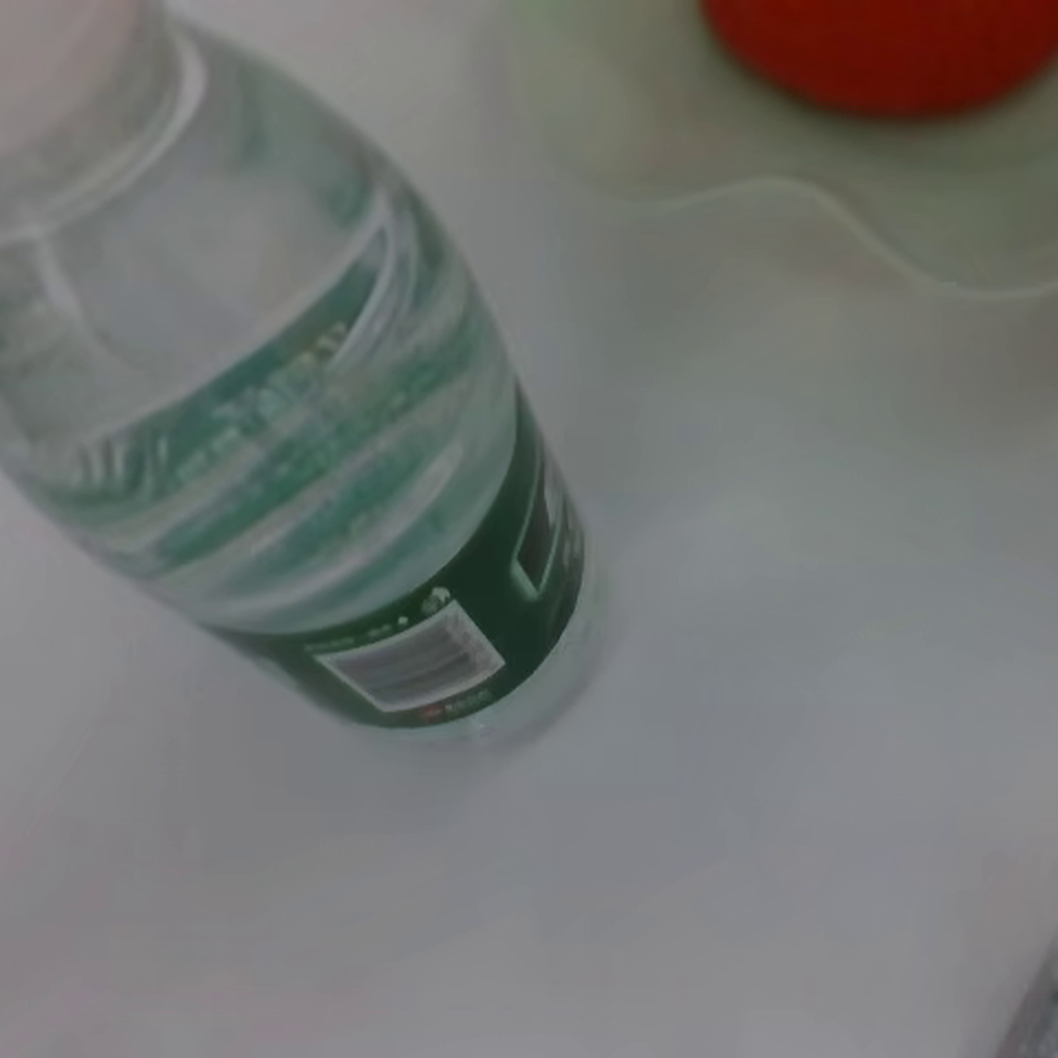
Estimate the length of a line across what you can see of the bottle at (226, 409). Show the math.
Physical span ≈ 5.9 cm
Edges: (114, 569), (398, 167)
Span in pixels = √((398 - 114)² + (569 - 167)²) = 492 px
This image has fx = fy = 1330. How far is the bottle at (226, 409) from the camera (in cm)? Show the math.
Distance = focal length × physical span / span in pixels = 1330 × 5.9 / 492 = 15.9 cm
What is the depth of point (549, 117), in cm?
30.6
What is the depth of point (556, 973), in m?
0.233
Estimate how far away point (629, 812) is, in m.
0.243
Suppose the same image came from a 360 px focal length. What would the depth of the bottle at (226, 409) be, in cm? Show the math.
Distance = focal length × physical span / span in pixels = 360 × 5.9 / 492 = 4.3 cm
